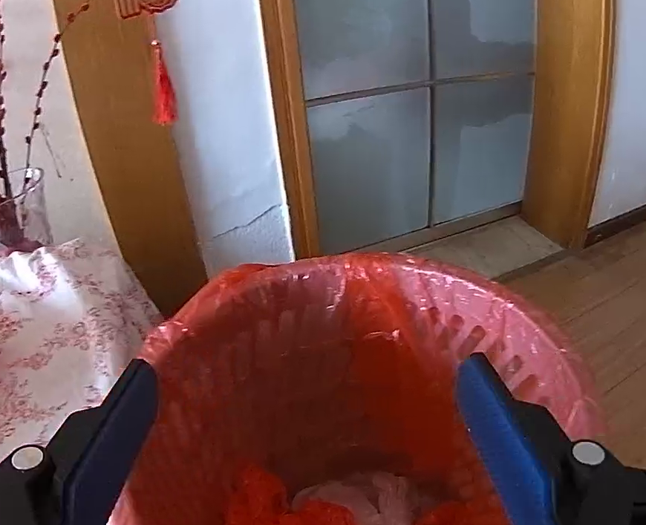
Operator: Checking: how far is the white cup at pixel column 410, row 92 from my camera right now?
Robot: no white cup visible
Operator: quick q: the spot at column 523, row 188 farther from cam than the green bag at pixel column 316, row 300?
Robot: green bag not visible
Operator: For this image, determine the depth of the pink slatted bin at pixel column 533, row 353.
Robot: about 26.8 centimetres
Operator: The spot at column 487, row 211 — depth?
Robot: about 158.6 centimetres
